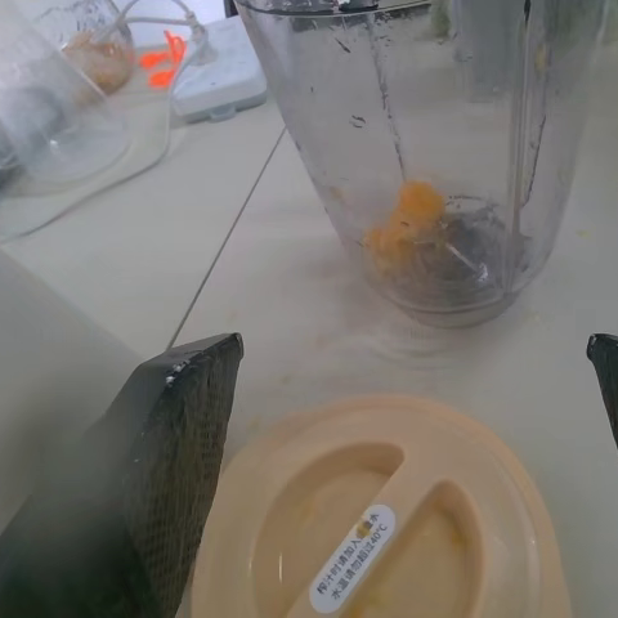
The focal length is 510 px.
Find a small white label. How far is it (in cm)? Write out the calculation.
Position in the image: (354, 577)
Edge pixels: (337, 548), (367, 570)
Span in pixels = sqrt((367 - 337)**2 + (570 - 548)**2) = 37 px
Real span ~ 1.2 cm
Depth = focal length * real span / span in pixels = 510 * 1.2 / 37 = 16.5 cm
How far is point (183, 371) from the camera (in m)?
0.072
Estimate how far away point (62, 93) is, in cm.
44.7
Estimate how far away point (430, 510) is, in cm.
17.8
